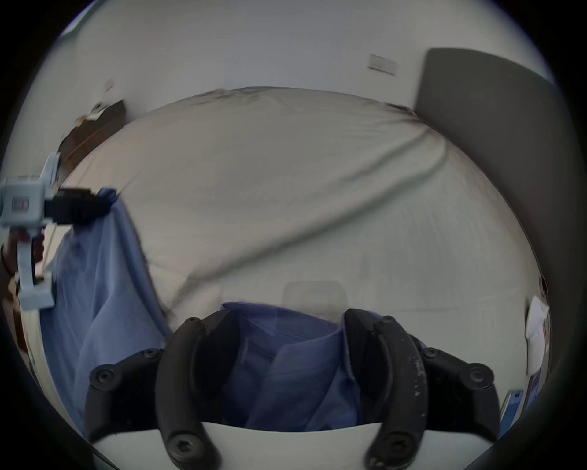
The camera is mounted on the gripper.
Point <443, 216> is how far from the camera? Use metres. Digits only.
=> 0.170
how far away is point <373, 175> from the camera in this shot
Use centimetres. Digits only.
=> 20.4
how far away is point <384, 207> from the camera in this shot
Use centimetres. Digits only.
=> 16.9
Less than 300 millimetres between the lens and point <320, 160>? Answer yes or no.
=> Yes.
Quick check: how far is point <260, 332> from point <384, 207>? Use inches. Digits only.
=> 6.6
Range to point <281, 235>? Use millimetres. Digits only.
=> 141
